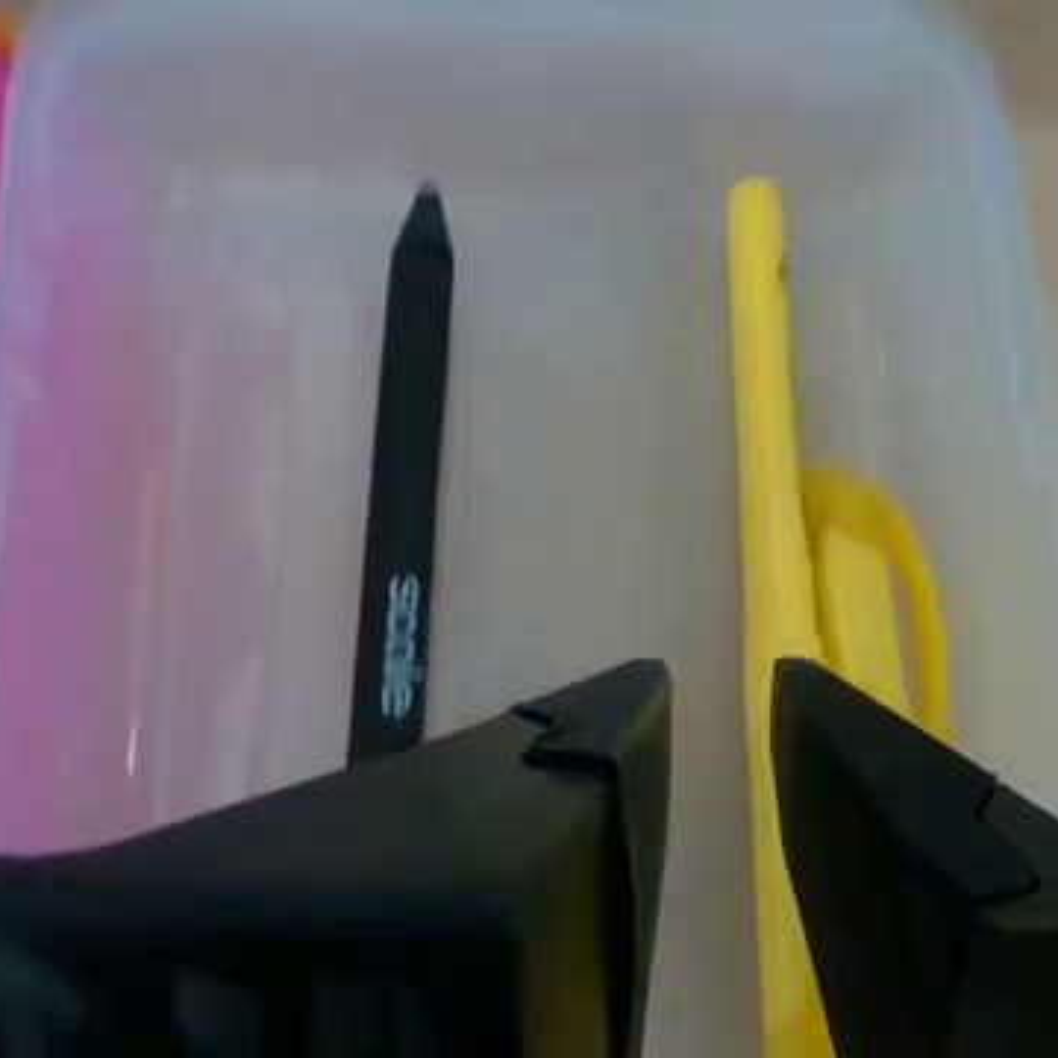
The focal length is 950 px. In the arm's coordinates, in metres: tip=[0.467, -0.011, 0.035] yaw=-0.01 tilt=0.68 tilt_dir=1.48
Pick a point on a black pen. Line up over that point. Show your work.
Black pen: pixel (401, 468)
Spot straight below the gripper: (658, 739)
Gap right in the picture ~ -0.039 m
Gap up in the picture ~ 0.040 m
Picture right, in the arm's axes = (cos(yaw), sin(yaw)) = (cos(-0.01), sin(-0.01)) = (1.000, -0.010)
Picture up, in the arm's axes = (-sin(yaw), cos(yaw)) = (0.010, 1.000)
Move = gap right * picture right + gap up * picture up = -0.039 * (1.000, -0.010) + 0.040 * (0.010, 1.000) = (-0.039, 0.040) m
Goal = tip + move = (0.467, -0.011) + (-0.039, 0.040) = (0.428, 0.029) m
Distance to move = sqrt((-0.039)**2 + 0.040**2) = 0.056 m
Lined up already (within 0.02 m)? 0.056 >= 0.02, so no
